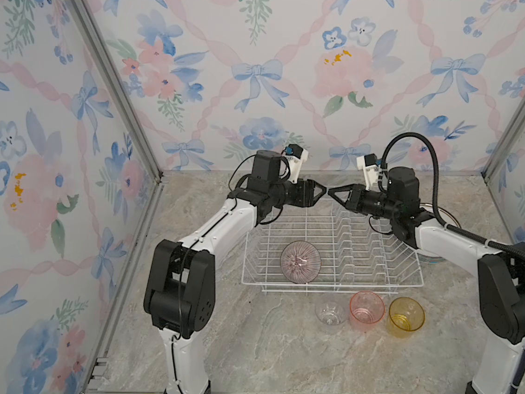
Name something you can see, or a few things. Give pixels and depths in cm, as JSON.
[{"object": "pink glass cup", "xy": [366, 311], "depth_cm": 90.6}]
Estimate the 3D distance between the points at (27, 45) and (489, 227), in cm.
125.2
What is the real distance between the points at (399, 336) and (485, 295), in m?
0.383
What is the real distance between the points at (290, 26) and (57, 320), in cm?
88.2
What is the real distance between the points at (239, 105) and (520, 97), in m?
0.840
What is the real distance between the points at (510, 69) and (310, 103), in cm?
56.6
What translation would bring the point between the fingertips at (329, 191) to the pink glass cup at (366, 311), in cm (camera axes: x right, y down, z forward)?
9.7, 31.3, 1.4
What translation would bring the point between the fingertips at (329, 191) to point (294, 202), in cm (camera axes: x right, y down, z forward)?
-9.0, 2.8, -4.9
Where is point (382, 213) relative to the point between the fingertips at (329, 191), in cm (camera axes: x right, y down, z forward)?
11.8, 5.6, -8.5
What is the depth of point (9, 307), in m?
0.637
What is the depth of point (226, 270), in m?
0.991
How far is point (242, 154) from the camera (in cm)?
120.4
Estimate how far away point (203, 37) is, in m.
0.905
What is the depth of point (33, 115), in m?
0.692
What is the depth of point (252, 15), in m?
0.867
